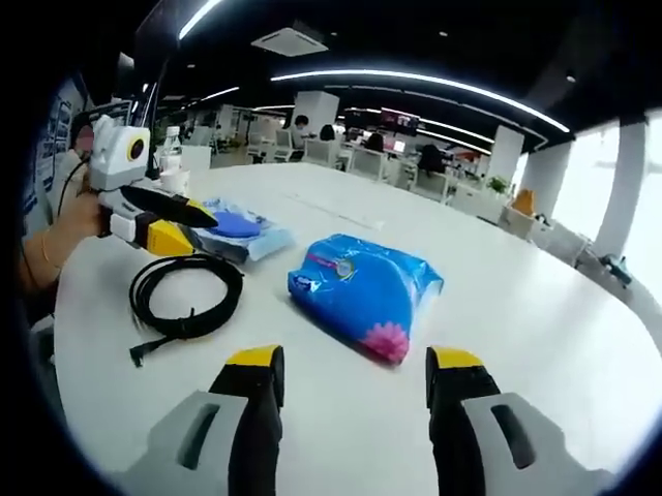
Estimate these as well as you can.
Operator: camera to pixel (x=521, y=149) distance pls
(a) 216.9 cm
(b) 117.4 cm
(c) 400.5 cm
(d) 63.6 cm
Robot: c
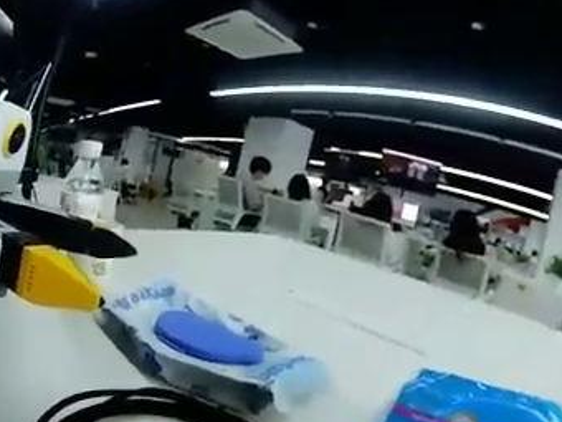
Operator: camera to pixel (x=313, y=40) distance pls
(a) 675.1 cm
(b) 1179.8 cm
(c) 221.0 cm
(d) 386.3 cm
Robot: d
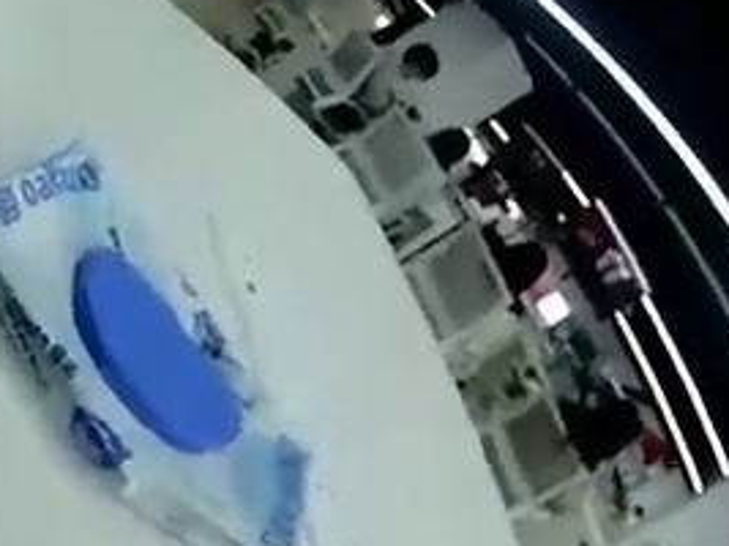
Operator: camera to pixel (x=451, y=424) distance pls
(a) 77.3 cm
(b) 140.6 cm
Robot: a
